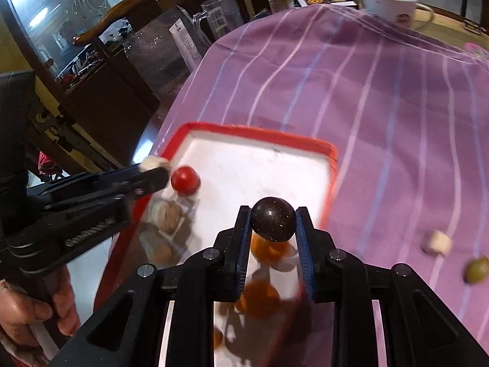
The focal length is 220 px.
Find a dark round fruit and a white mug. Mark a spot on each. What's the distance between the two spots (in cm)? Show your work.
Dark round fruit: pixel (273, 217), depth ≈ 10.5 cm
White mug: pixel (393, 5), depth ≈ 24.5 cm
Gap in the image plane ≈ 33.3 cm
Depth gap = 24.5 - 10.5 = 14.0 cm
Total distance = sqrt(gap in the image plane^2 + depth gap^2) = sqrt(33.3^2 + 14.0^2) = 36.1 cm
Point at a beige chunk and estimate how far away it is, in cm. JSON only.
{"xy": [438, 244], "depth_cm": 12.9}
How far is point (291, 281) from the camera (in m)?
0.16
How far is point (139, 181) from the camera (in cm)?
13.5
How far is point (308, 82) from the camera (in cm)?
26.8
